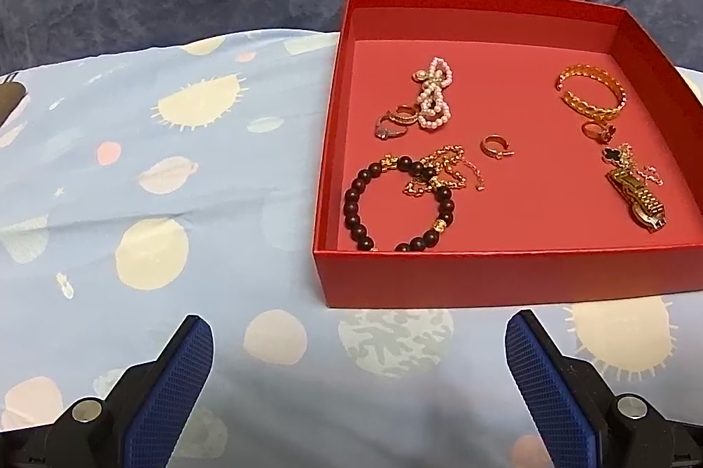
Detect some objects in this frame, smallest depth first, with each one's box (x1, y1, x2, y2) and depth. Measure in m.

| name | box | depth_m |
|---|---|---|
| dark bead bracelet | [342, 155, 454, 252] | 0.243 |
| gold ring | [581, 120, 616, 145] | 0.259 |
| gold ring | [480, 134, 515, 159] | 0.263 |
| white pearl bracelet | [413, 57, 452, 131] | 0.266 |
| gold ring | [555, 64, 627, 126] | 0.273 |
| gold ring | [384, 104, 419, 126] | 0.282 |

